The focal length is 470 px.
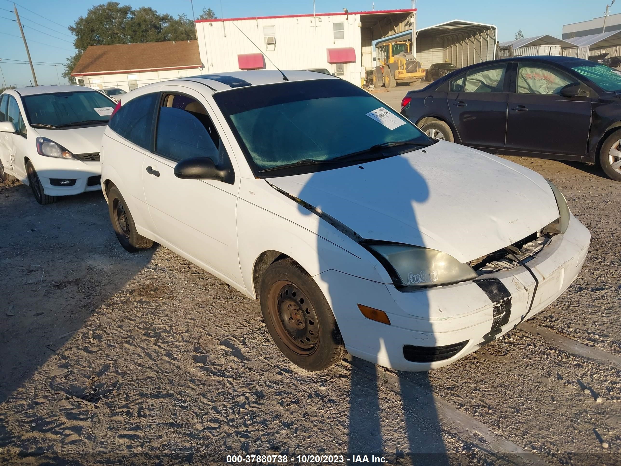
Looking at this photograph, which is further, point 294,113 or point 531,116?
point 531,116

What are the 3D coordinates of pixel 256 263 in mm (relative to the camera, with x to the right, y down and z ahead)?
(-354, 203, 3082)

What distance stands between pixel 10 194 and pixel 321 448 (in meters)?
8.08

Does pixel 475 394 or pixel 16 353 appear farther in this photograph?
pixel 16 353

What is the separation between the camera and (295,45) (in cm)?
3166

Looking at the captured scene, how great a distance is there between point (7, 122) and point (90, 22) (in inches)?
2149

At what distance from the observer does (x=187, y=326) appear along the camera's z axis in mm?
3619

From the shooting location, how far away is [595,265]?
3975 mm

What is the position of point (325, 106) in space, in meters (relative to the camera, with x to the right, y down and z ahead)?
(0.12, -0.99, 3.67)

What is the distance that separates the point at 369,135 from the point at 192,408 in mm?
2242

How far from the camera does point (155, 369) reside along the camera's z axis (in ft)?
10.2

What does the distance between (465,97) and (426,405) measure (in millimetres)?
5909

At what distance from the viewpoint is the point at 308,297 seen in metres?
2.64

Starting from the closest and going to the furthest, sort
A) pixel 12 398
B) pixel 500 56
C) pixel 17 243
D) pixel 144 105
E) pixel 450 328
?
pixel 450 328
pixel 12 398
pixel 144 105
pixel 17 243
pixel 500 56

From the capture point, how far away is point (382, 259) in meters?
2.38

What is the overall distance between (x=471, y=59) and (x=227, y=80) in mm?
39801

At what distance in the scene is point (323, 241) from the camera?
2512 mm

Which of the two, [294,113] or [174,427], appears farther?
[294,113]

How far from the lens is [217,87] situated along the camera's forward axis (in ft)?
11.8

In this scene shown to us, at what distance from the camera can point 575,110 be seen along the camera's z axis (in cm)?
618

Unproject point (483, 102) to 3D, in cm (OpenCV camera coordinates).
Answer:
(261, -198, 710)

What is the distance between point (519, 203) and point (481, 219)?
0.40 m

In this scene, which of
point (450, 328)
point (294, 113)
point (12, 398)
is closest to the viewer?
point (450, 328)
